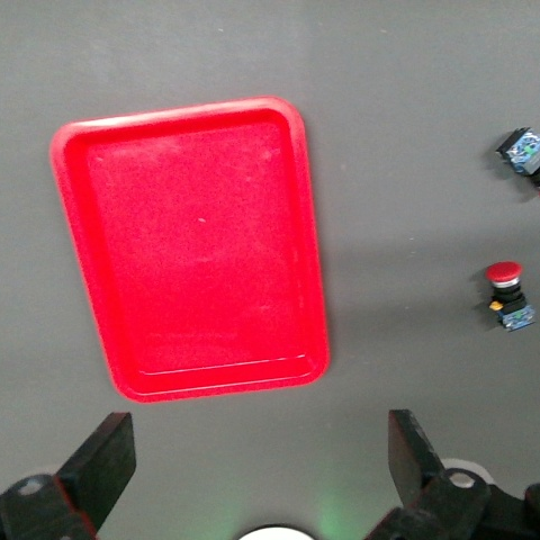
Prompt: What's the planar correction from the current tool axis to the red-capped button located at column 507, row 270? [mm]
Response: Right: 261 millimeters and up: 37 millimeters.

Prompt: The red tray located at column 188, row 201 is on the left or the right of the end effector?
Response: Left.

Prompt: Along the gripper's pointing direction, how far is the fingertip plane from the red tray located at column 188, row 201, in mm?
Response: 339 millimeters.

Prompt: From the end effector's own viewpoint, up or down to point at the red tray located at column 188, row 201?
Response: Up.

